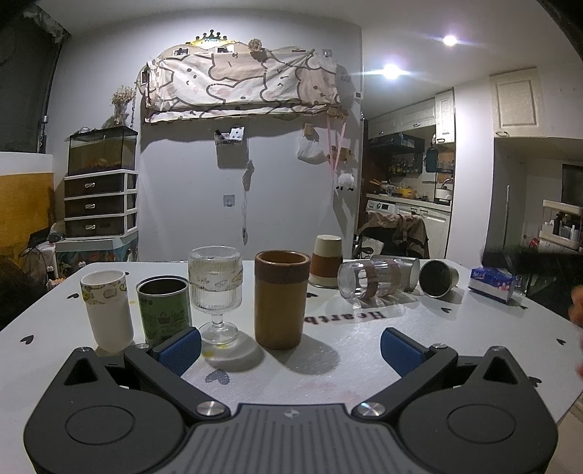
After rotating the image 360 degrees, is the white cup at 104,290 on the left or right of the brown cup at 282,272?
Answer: left
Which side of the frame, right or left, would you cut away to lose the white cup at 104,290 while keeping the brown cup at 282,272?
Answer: left
